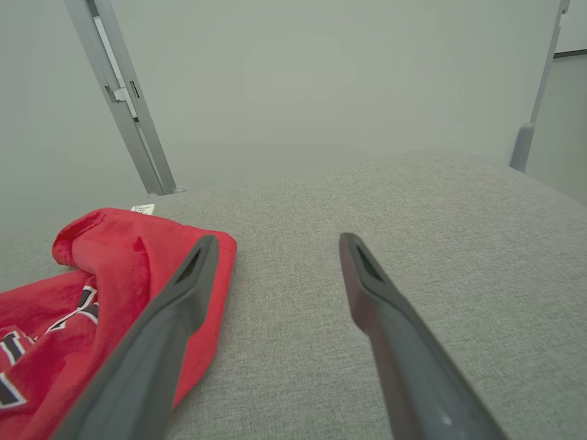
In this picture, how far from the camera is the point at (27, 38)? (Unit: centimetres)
53.3 centimetres

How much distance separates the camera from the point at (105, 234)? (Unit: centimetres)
26.2 centimetres

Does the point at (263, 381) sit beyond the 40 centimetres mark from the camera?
No

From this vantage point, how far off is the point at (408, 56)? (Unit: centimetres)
68.6 centimetres

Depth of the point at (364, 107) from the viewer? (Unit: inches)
28.6 inches

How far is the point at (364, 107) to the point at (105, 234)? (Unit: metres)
0.640 metres

